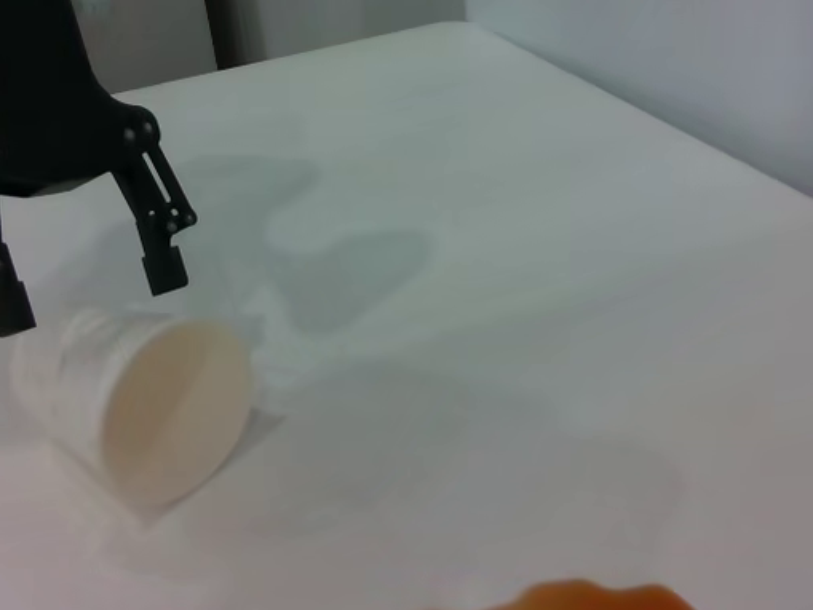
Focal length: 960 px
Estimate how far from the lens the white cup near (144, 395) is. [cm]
37 cm.
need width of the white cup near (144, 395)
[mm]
93 mm.
